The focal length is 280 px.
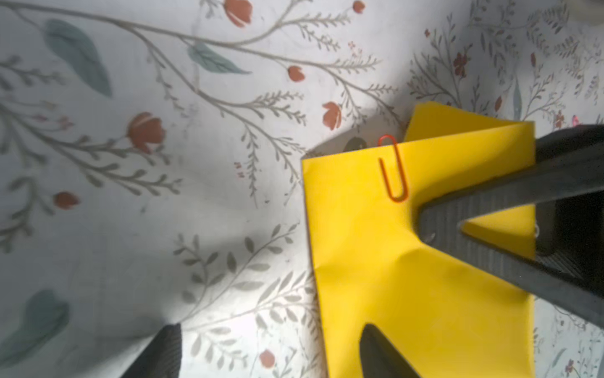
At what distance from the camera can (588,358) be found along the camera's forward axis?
1.204ft

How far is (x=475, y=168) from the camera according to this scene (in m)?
0.13

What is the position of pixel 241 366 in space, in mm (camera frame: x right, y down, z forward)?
(-26, 70, 121)

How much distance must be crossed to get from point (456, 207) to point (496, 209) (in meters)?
0.01

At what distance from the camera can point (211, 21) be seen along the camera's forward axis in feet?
0.31

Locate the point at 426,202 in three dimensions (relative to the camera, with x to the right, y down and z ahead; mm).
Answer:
(52, 5, 130)

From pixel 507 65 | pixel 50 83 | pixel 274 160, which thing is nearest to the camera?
pixel 50 83

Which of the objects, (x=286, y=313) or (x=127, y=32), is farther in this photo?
(x=286, y=313)

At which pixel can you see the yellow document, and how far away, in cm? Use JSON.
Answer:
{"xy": [431, 310], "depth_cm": 14.2}

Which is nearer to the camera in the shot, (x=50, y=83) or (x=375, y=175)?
(x=50, y=83)

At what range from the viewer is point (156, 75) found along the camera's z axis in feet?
0.29

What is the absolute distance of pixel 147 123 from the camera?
0.09 m

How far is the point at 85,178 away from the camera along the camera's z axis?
0.08m

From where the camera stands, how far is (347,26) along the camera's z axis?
0.13 metres

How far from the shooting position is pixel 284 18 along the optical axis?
110 millimetres

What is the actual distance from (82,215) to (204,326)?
5.9 centimetres

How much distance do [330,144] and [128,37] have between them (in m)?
0.09

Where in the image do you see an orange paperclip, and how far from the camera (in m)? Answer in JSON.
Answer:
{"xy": [394, 171], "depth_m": 0.126}

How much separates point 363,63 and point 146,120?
0.325 feet
